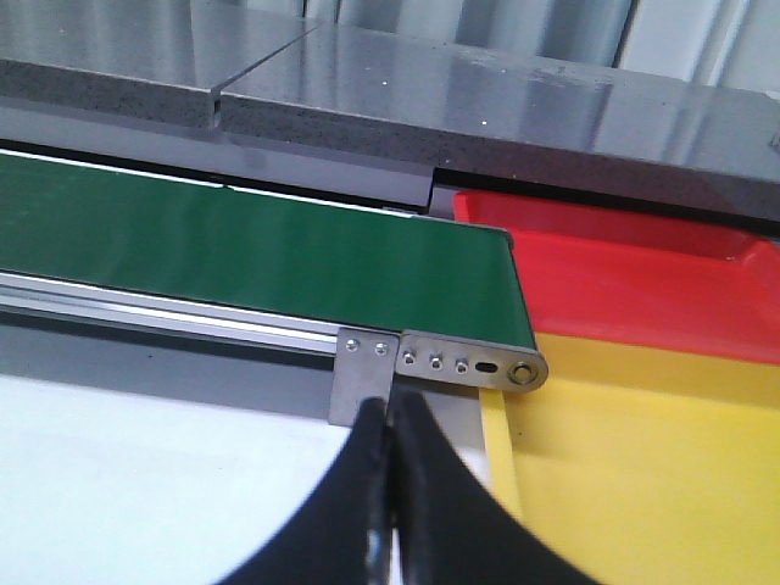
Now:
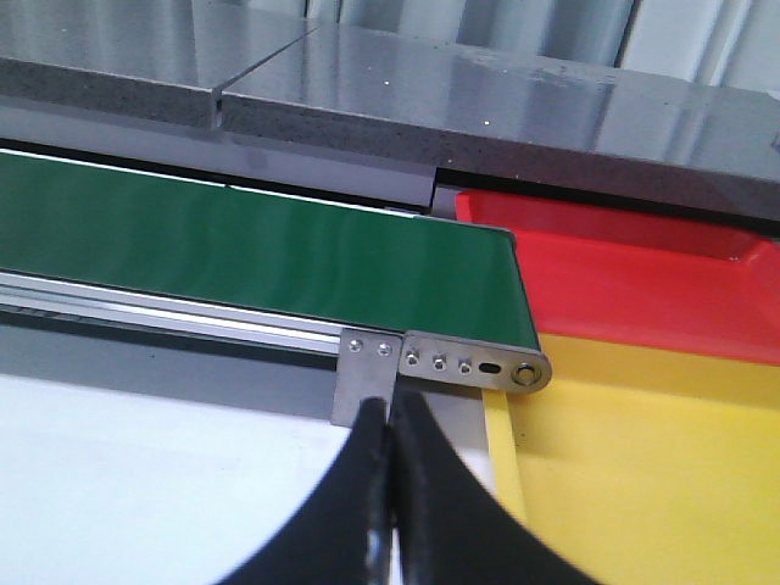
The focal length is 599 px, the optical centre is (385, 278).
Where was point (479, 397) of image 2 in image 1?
[476, 397]
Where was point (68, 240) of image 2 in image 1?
[66, 240]
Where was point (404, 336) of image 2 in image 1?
[400, 336]
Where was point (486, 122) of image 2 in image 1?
[484, 122]
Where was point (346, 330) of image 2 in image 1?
[343, 330]
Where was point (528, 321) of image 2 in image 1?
[525, 320]
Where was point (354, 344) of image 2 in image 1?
[350, 343]
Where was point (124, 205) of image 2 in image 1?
[122, 205]
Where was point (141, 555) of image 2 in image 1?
[139, 554]
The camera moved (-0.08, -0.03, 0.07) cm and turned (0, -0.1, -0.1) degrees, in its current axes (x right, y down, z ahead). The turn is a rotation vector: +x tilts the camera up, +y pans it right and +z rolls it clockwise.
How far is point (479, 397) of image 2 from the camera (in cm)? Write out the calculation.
Match in image 1: (476, 397)
Lens distortion: small
Corrected for the turn = (476, 397) rotated by (0, 0.1, 0.1) degrees = (477, 397)
Disparity in x = 477 - 479 = -2 px, too small to triangulate
Depth by eye ≈ 37.6 cm
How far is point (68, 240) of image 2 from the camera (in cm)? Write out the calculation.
Match in image 1: (66, 240)
Lens distortion: small
Corrected for the turn = (66, 240) rotated by (0, 0.1, 0.1) degrees = (67, 239)
Disparity in x = 67 - 68 = -1 px, too small to triangulate
Depth by eye ≈ 35.3 cm
